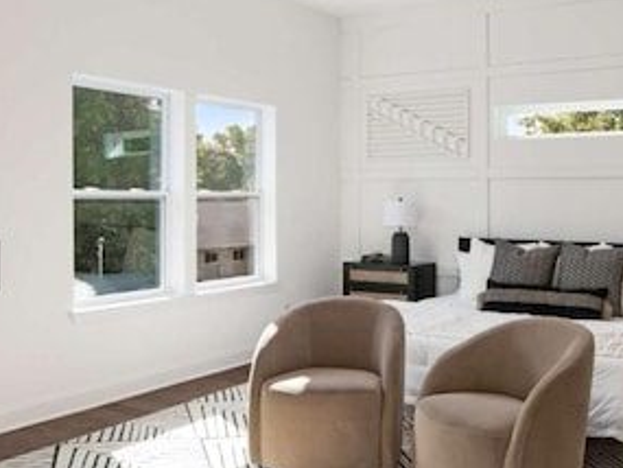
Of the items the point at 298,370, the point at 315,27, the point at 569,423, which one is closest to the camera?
the point at 569,423

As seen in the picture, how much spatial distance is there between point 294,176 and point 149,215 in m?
1.46

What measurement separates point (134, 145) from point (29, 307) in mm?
1327

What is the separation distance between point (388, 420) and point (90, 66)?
118 inches

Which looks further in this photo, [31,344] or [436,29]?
[436,29]

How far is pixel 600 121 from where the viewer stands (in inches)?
212

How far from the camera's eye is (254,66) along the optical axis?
19.4ft

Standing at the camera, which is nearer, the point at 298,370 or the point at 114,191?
the point at 298,370

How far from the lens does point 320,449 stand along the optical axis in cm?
337

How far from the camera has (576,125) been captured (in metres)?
5.50

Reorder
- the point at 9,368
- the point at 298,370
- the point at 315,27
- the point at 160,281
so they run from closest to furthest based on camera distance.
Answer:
the point at 298,370 → the point at 9,368 → the point at 160,281 → the point at 315,27

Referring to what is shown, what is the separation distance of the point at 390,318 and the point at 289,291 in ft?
9.38

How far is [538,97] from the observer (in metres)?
5.58

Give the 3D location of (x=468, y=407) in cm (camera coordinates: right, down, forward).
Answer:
(67, 74, 295)

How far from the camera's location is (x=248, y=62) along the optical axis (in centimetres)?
585

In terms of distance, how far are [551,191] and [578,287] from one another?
1.20 meters

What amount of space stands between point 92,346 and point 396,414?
233 cm

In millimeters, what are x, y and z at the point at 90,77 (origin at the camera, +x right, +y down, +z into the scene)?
(-1395, -1025, 4866)

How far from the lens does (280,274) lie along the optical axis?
20.6 ft

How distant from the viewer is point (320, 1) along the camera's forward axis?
6145 mm

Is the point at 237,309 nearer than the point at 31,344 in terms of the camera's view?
No

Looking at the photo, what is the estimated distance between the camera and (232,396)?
193 inches

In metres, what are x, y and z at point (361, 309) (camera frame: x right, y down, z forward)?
(0.28, 0.40, 3.77)
